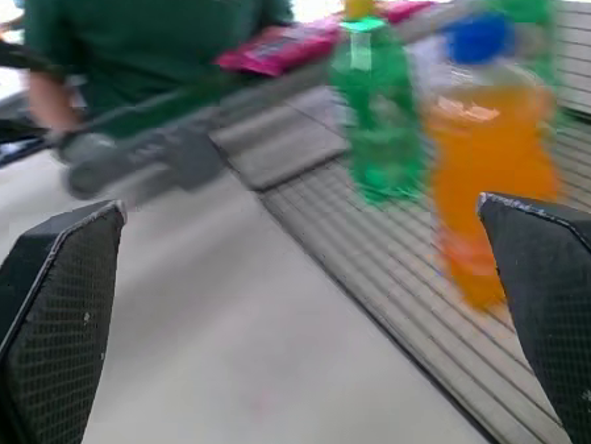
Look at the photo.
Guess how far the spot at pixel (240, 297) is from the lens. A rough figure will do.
Around 38 centimeters.
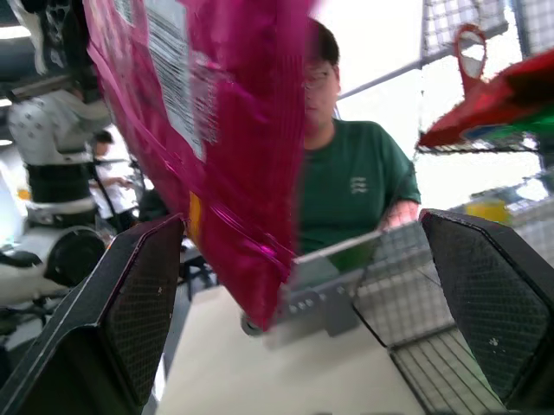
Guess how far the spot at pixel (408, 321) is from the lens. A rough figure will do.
Around 41 centimeters.
